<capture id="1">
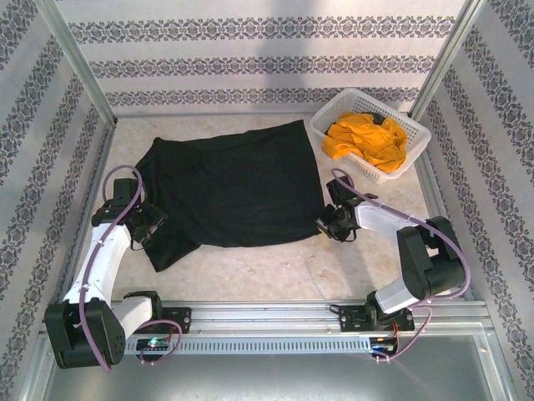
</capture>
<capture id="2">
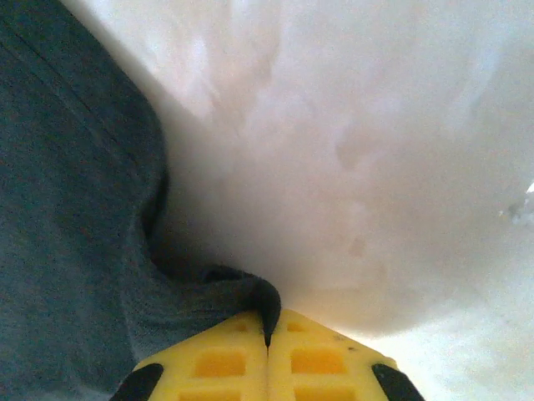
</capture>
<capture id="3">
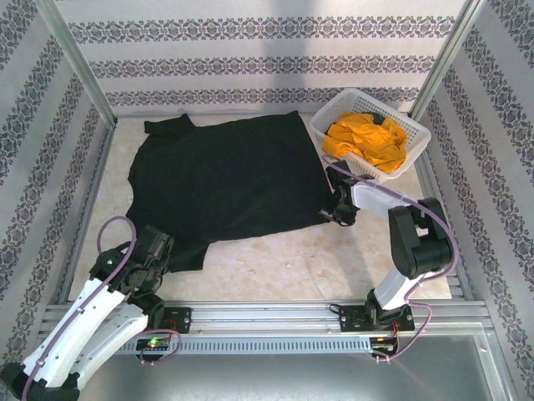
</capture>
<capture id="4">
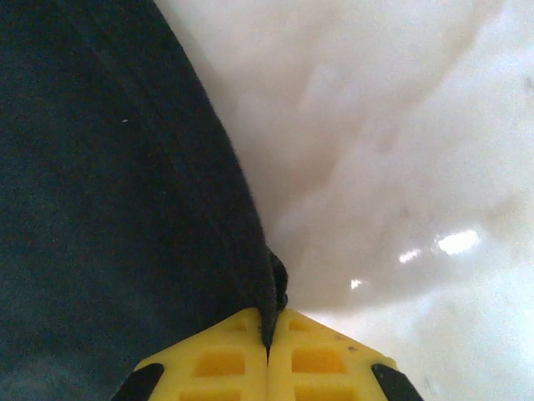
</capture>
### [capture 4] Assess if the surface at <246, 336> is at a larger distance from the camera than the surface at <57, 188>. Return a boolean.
False

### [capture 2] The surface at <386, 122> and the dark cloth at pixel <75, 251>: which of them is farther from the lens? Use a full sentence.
As for the surface at <386, 122> and the dark cloth at pixel <75, 251>, the farther away is the dark cloth at pixel <75, 251>.

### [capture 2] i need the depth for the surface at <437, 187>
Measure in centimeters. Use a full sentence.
The estimated depth of the surface at <437, 187> from the camera is 6.8 cm.

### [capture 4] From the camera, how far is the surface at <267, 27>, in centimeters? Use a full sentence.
The z-distance from the camera to the surface at <267, 27> is 7.7 cm.

